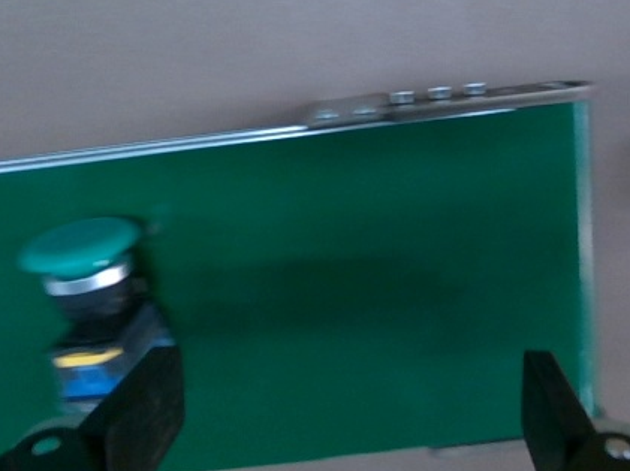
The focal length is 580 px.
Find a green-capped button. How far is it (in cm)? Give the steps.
Position in the image: (74, 250)
Edges: (19, 266), (139, 232)
Span in pixels = sqrt((139 - 19)^2 + (266 - 232)^2) = 125 px
Actual span: about 4.7 cm
Distance = focal length * actual span / span in pixels = 580 * 4.7 / 125 = 21.8 cm
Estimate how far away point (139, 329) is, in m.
0.23
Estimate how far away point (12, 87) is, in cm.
28.8
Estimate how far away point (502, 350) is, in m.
0.25
